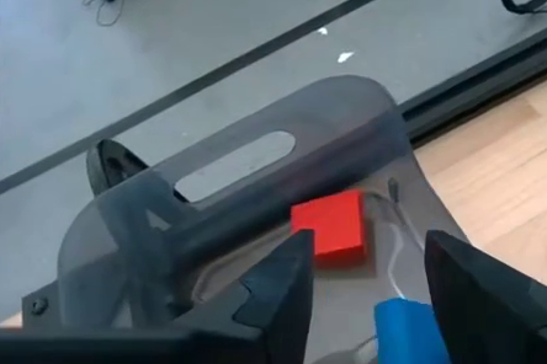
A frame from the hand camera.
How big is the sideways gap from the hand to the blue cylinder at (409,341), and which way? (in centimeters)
Right by 2.0 centimeters
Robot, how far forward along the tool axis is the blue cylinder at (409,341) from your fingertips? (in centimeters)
2.8 centimeters
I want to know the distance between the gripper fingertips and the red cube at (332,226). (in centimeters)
8.3 centimeters
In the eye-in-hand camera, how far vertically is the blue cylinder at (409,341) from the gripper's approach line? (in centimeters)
Down by 5.5 centimeters
